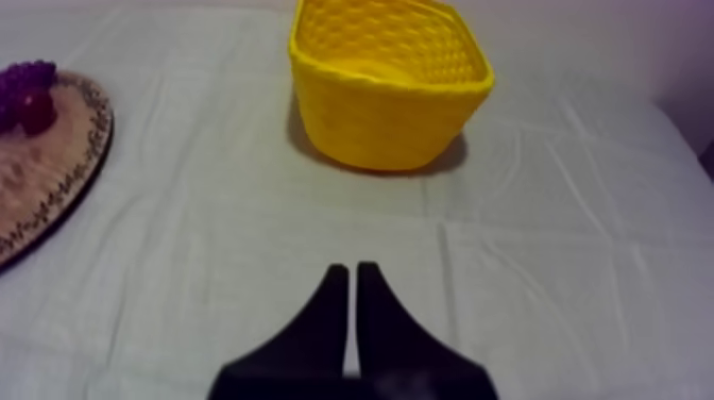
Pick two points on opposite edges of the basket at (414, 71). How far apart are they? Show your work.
Physical size ≈ 16.0 cm
Edges: (294, 85), (492, 85)
Size in pixels = 492 - 294 = 198 px
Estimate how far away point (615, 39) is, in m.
0.59
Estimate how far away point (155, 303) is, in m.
0.25
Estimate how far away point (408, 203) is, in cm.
35.6
